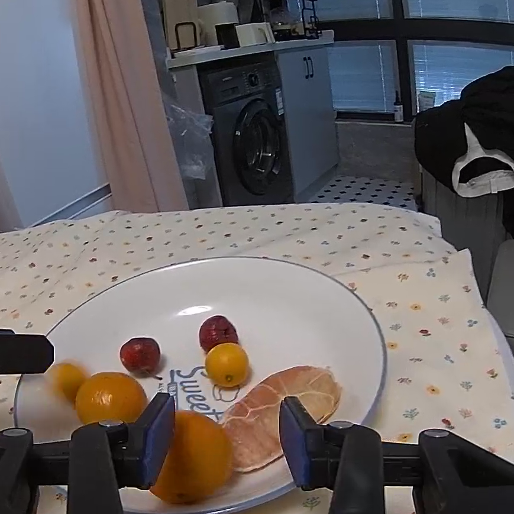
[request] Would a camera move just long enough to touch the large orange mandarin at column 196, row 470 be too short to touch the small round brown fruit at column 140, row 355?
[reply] Yes
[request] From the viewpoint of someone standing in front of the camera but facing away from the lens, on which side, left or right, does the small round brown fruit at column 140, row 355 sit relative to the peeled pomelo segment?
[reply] Left
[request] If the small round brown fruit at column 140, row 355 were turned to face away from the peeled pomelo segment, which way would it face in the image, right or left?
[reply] Left
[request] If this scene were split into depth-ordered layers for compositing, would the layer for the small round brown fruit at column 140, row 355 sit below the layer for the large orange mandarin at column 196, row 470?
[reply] Yes
